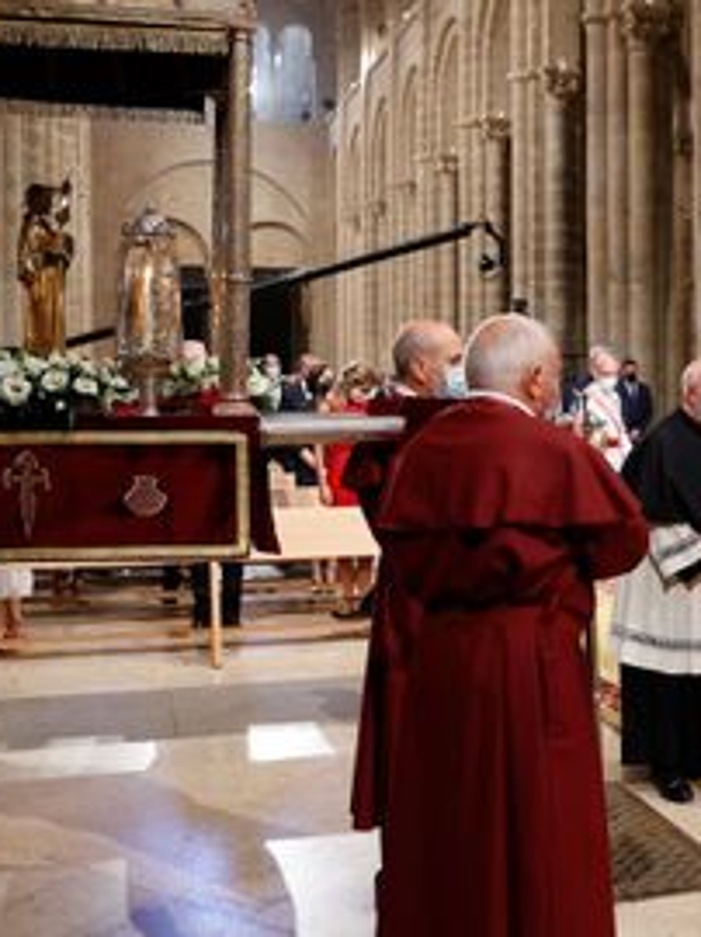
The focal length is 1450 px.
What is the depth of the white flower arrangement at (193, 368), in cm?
527.1
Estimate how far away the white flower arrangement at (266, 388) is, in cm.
518.8
